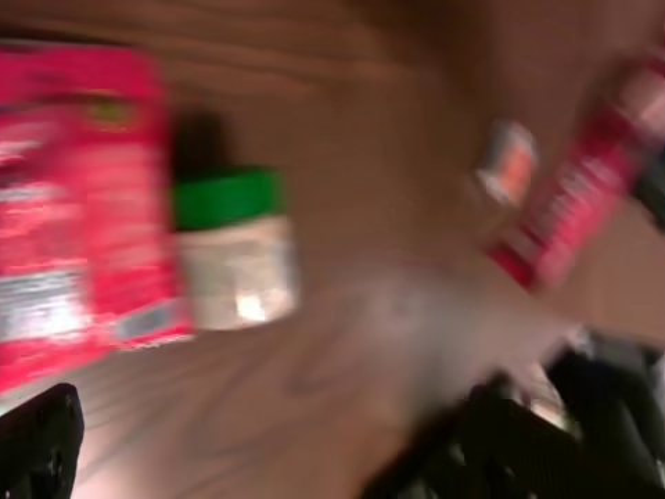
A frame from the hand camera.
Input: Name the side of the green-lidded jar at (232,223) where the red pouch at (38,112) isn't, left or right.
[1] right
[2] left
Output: [1]
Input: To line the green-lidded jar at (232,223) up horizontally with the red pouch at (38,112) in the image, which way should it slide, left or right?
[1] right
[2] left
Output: [2]
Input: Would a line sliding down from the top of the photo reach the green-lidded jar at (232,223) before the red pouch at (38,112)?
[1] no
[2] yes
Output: [1]
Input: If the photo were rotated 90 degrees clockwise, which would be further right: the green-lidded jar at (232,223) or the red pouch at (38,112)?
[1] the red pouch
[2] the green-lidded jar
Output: [1]
